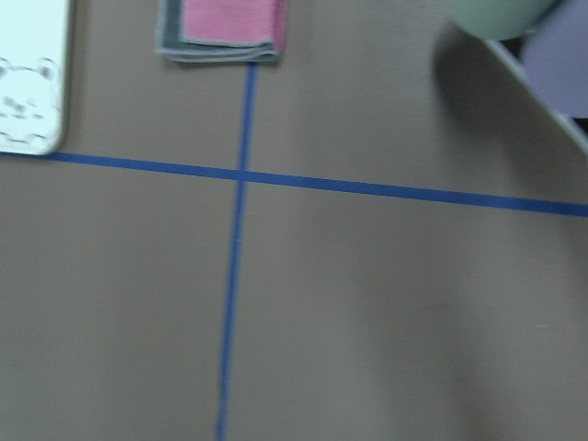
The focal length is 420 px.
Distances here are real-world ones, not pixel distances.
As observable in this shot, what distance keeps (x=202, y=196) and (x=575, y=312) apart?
351 mm

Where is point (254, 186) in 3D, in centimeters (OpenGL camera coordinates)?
(-3.9, 3.3, -42.1)

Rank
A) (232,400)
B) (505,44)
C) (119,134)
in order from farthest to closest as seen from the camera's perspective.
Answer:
(119,134)
(232,400)
(505,44)

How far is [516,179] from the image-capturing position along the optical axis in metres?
0.35

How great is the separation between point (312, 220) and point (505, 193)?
16.9 centimetres

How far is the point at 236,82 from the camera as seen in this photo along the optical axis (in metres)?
0.42

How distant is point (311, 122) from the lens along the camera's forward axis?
1.325ft

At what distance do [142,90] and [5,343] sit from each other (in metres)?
0.35

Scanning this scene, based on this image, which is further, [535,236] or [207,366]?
[207,366]

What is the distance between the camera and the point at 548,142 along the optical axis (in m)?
0.35

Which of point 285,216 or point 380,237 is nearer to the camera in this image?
point 380,237

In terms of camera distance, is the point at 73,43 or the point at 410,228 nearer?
the point at 410,228

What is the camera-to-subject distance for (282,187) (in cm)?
41.3

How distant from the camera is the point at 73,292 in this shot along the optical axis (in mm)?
486

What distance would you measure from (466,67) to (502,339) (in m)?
0.23

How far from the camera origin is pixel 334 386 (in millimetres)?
402

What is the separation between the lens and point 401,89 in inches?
14.95

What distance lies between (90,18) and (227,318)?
0.37m

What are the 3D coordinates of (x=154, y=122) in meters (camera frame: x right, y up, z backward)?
(-0.149, 0.103, -0.453)

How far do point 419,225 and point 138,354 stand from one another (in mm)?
326

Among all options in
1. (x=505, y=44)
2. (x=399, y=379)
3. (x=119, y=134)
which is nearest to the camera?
(x=505, y=44)

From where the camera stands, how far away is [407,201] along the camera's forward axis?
37.9 centimetres

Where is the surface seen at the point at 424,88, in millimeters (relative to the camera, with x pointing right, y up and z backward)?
(115, 115, -374)
